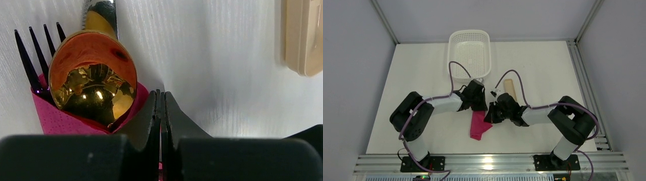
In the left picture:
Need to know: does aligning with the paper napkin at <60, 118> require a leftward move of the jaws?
yes
